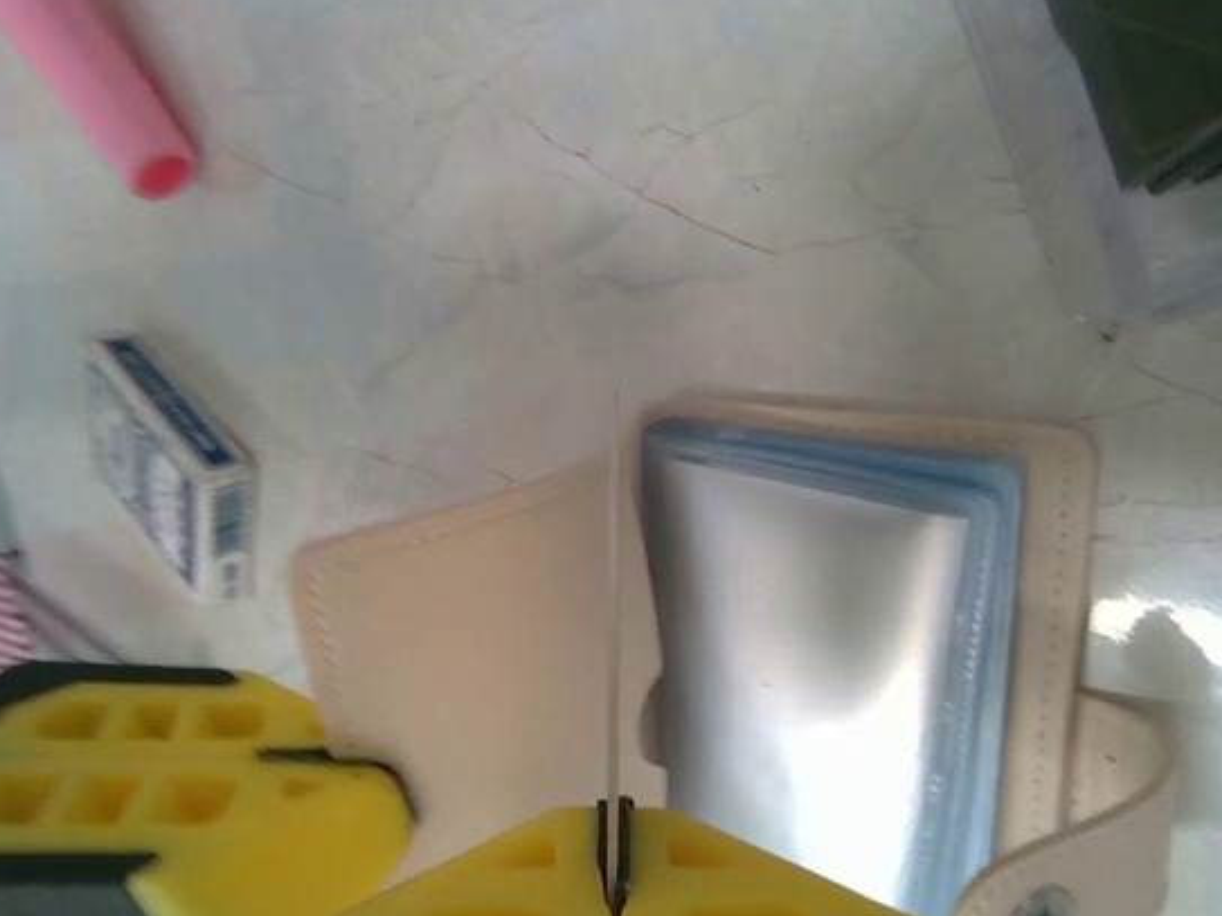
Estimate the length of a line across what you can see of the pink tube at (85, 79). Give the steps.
Actual span ≈ 2.5 cm
Opposite edges: (58, 101), (125, 47)
Span in pixels = √((125 - 58)² + (101 - 47)²) = 86 px
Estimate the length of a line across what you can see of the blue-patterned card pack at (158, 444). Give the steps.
Actual span ≈ 9.9 cm
Opposite edges: (86, 350), (252, 566)
Span in pixels = √((252 - 86)² + (566 - 350)²) = 272 px
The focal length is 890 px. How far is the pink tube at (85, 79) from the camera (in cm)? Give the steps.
Distance from the camera = focal length × actual span / span in pixels = 890 × 2.5 / 86 = 25.9 cm
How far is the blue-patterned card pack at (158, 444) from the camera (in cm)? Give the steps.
Distance from the camera = focal length × actual span / span in pixels = 890 × 9.9 / 272 = 32.4 cm
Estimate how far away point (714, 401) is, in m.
0.165
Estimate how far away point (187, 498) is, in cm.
29.8
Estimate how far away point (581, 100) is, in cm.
16.4
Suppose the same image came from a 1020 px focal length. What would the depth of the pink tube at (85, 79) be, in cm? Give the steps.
Distance from the camera = focal length × actual span / span in pixels = 1020 × 2.5 / 86 = 29.7 cm
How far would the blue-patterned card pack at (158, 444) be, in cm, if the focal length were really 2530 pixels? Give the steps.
Distance from the camera = focal length × actual span / span in pixels = 2530 × 9.9 / 272 = 92.1 cm
